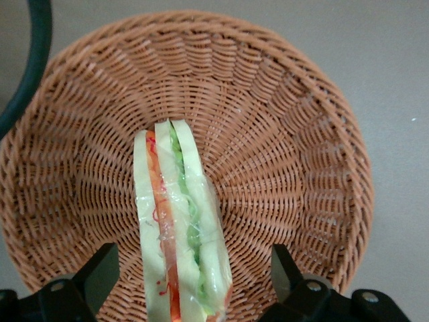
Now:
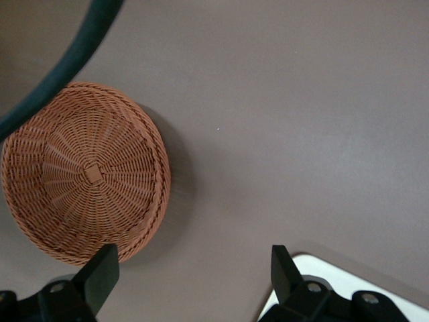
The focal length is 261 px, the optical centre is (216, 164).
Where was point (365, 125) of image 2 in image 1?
out of view
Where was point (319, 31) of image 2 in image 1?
out of view
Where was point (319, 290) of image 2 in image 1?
on the gripper
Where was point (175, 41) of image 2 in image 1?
out of view
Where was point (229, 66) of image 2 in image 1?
out of view
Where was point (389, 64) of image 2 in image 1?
out of view
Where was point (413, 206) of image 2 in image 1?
out of view
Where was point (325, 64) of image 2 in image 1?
out of view
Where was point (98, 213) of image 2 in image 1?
hidden
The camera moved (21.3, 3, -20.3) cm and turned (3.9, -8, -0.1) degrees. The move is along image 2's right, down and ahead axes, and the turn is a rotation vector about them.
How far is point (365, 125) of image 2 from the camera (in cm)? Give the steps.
Match in image 1: out of view, so can't triangulate
Depth by eye ~ 38.5 cm
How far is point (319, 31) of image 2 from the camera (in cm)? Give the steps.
Match in image 1: out of view, so can't triangulate
Depth by eye ~ 38.5 cm
